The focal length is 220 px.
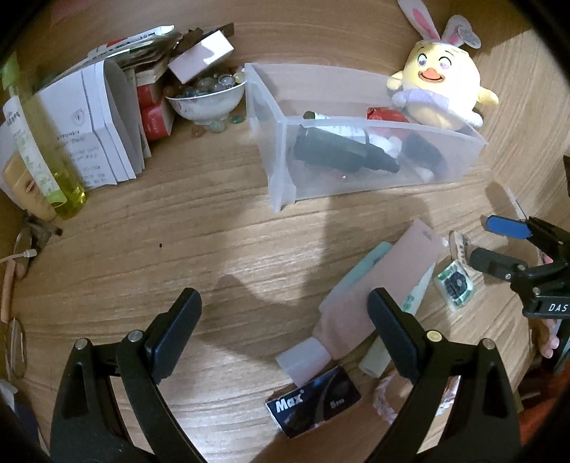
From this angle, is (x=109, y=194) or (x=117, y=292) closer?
(x=117, y=292)

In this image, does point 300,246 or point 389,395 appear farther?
point 300,246

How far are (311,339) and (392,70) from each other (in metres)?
0.467

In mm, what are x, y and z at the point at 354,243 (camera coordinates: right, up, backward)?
(52, -10, -158)

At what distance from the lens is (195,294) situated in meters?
0.100

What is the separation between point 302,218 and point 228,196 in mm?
65

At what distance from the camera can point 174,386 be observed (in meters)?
0.093

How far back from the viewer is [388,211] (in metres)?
0.179

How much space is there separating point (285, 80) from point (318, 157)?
0.155m

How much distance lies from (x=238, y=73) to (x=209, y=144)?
102 millimetres

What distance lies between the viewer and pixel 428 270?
130 millimetres

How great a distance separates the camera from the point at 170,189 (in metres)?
0.181

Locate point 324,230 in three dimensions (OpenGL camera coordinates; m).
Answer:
(0.030, -0.001, -0.164)

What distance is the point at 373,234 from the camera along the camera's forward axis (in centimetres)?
16.4

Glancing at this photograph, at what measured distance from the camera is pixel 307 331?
121 mm

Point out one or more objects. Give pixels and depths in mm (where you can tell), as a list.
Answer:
- clear bin (460, 167)
- wooden desk (228, 228): 160 mm

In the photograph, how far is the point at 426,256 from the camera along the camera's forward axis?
0.128 m

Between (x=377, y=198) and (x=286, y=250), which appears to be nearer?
(x=286, y=250)
